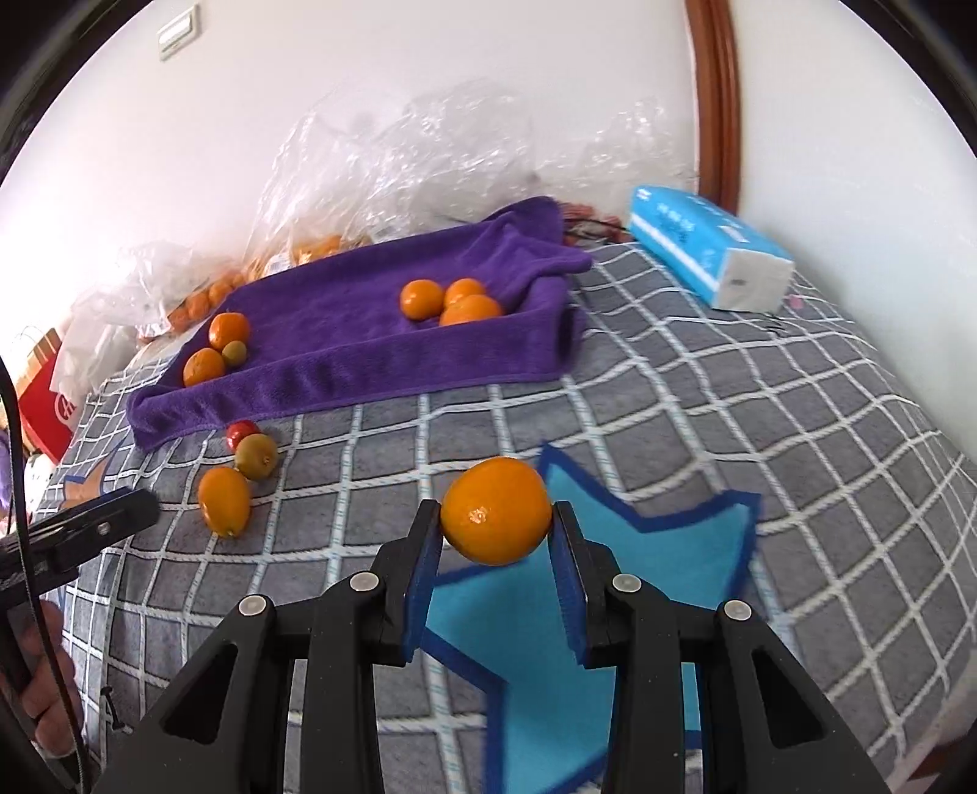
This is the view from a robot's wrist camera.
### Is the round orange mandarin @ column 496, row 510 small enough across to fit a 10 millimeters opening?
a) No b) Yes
a)

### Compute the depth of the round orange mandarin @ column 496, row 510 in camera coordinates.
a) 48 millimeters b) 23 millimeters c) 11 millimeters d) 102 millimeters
d)

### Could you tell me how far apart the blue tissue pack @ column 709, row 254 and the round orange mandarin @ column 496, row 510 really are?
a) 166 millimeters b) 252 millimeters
b)

